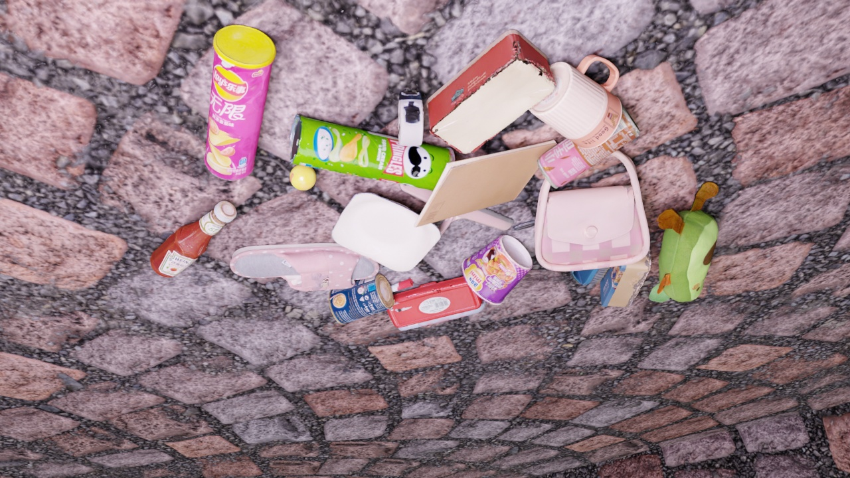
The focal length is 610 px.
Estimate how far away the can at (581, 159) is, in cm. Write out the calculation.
Edge pixels: (543, 175), (630, 117)
Physical size across the line of sight ~ 15.8 cm
Apparent size = sqrt((630 - 543)**2 + (175 - 117)**2) = 105 px
Distance from the camera = focal length * physical size / apparent size = 610 * 15.8 / 105 = 91.8 cm
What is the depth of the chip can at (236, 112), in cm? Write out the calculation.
Edge pixels: (245, 25), (234, 180)
Physical size across the line of sight ~ 20.2 cm
Apparent size = sqrt((245 - 234)**2 + (180 - 25)**2) = 155 px
Distance from the camera = focal length * physical size / apparent size = 610 * 20.2 / 155 = 79.5 cm
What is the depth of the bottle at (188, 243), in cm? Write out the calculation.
Edge pixels: (156, 273), (230, 202)
Physical size across the line of sight ~ 17.1 cm
Apparent size = sqrt((230 - 156)**2 + (273 - 202)**2) = 103 px
Distance from the camera = focal length * physical size / apparent size = 610 * 17.1 / 103 = 101.3 cm
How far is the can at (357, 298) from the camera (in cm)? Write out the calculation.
Edge pixels: (330, 309), (391, 287)
Physical size across the line of sight ~ 13.1 cm
Apparent size = sqrt((391 - 330)**2 + (309 - 287)**2) = 65 px
Distance from the camera = focal length * physical size / apparent size = 610 * 13.1 / 65 = 122.9 cm
